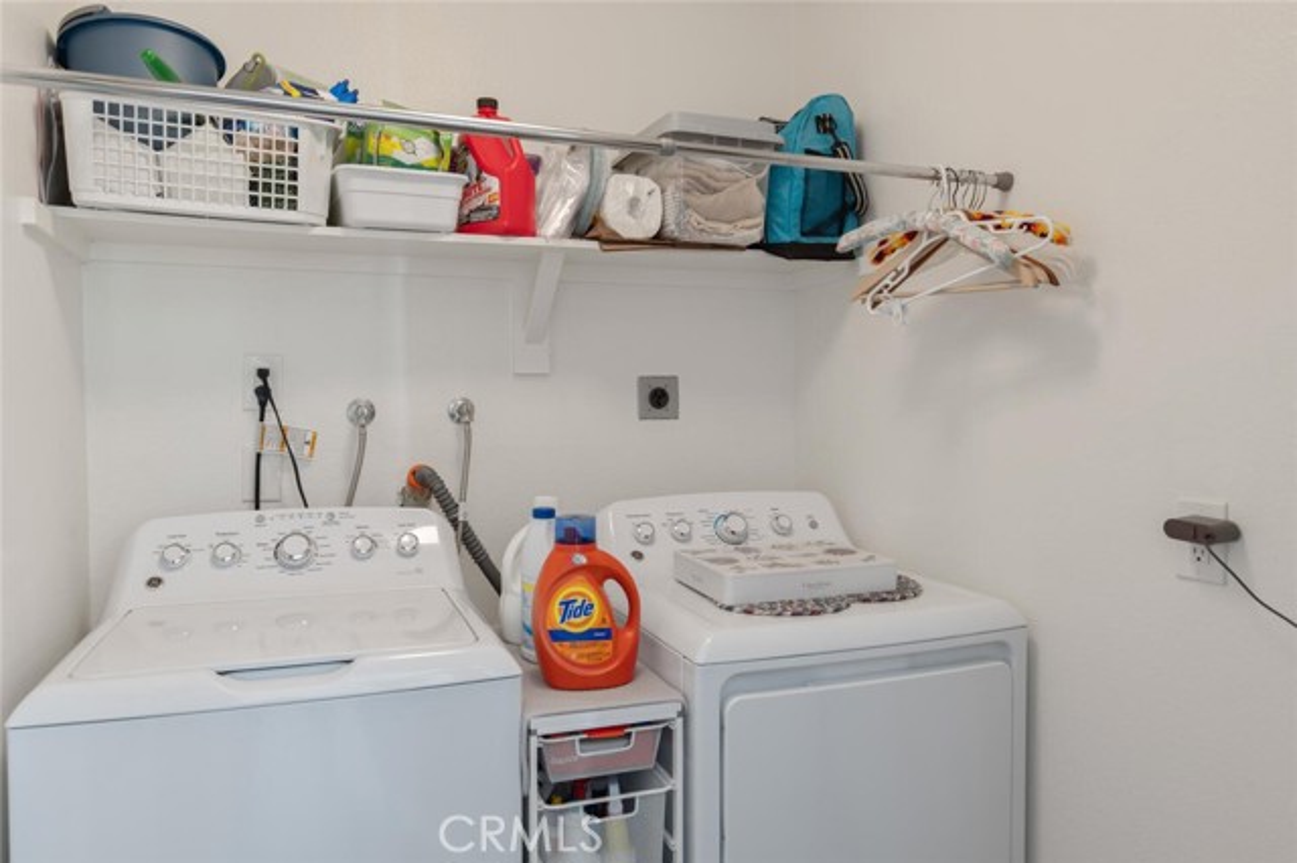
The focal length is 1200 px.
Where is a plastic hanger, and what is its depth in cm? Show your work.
Pixel: (973, 238)
Endpoints: (844, 244), (1064, 233)
Span in the image = √((1064 − 844)² + (244 − 233)²) = 220 px
Physical span ≈ 34.3 cm
Depth = focal length × physical span ÷ span in the image = 1200 × 34.3 ÷ 220 = 187.1 cm
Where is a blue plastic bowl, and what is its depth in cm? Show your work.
Pixel: (128, 41)
Endpoints: (59, 35), (223, 59)
Span in the image = √((223 − 59)² + (59 − 35)²) = 166 px
Physical span ≈ 26.1 cm
Depth = focal length × physical span ÷ span in the image = 1200 × 26.1 ÷ 166 = 188.7 cm
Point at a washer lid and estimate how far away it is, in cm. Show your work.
Pixel: (274, 635)
Endpoints: (75, 667), (461, 618)
Span in the image = √((461 − 75)² + (667 − 618)²) = 389 px
Physical span ≈ 57.2 cm
Depth = focal length × physical span ÷ span in the image = 1200 × 57.2 ÷ 389 = 176.5 cm
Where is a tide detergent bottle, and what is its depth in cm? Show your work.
Pixel: (584, 612)
Endpoints: (572, 515), (592, 687)
Span in the image = √((592 − 572)² + (687 − 515)²) = 173 px
Physical span ≈ 26.4 cm
Depth = focal length × physical span ÷ span in the image = 1200 × 26.4 ÷ 173 = 183.1 cm
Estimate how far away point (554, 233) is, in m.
2.180
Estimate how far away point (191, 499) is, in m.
2.215
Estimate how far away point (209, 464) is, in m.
2.225
